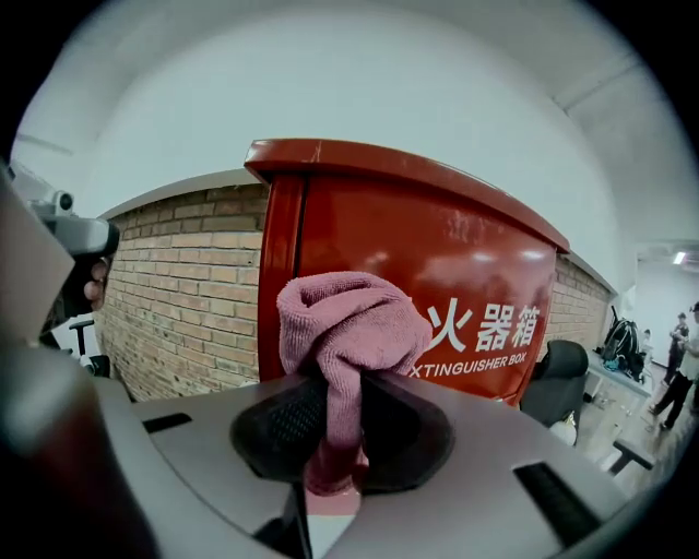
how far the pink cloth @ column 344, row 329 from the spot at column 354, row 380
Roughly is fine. Close to 1 inch.
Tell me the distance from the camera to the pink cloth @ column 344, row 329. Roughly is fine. 3 inches or so.
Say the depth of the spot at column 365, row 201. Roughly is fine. It's about 4 inches away.
